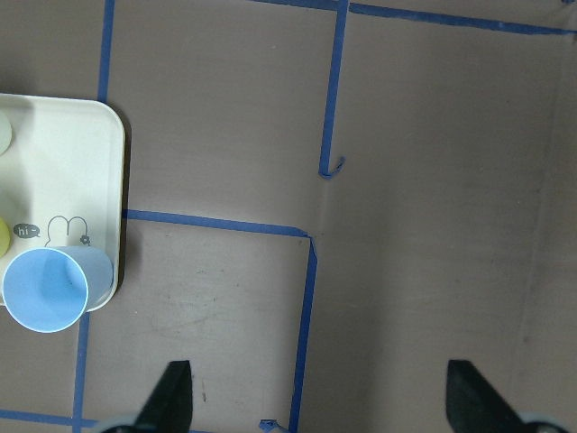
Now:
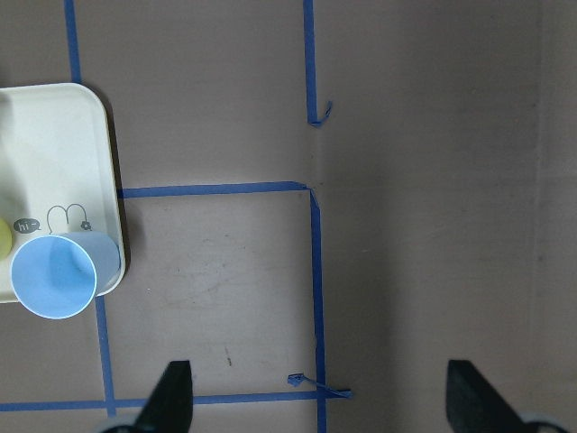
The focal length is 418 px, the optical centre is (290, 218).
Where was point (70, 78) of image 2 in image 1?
[96, 96]
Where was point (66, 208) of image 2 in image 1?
[68, 220]
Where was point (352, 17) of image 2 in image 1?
[375, 81]
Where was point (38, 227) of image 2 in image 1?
[37, 234]
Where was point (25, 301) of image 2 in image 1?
[12, 309]
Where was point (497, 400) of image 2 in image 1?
on the gripper
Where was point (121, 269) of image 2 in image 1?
[112, 288]
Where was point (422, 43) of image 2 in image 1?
[438, 116]
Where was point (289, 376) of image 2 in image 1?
[262, 421]
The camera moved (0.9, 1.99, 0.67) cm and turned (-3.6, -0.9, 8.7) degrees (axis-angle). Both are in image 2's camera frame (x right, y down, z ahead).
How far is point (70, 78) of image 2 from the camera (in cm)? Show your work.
Match in image 1: (96, 96)
Lens distortion: small
Without the rotation = (96, 96) rotated by (3.6, 0.9, -8.7) degrees = (82, 99)
Parallax in y = 99 - 78 = 21 px
Pixels from centre = 99 - 218 = -119 px
Depth = (focal length * move down - pixels from centre * move ahead) / parallax = (418 * 1.99 - (-119) * 0.67) / 21 = (831.82 - (-79.73)) / 21 = 911.55 / 21 = 43.4 cm
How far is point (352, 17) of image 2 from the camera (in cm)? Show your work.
Match in image 1: (375, 81)
Lens distortion: small
Without the rotation = (375, 81) rotated by (3.6, 0.9, -8.7) degrees = (360, 39)
Parallax in y = 39 - 17 = 22 px
Pixels from centre = 39 - 218 = -179 px
Depth = (focal length * move down - pixels from centre * move ahead) / parallax = (418 * 1.99 - (-179) * 0.67) / 22 = (831.82 - (-119.93)) / 22 = 951.75 / 22 = 43.3 cm
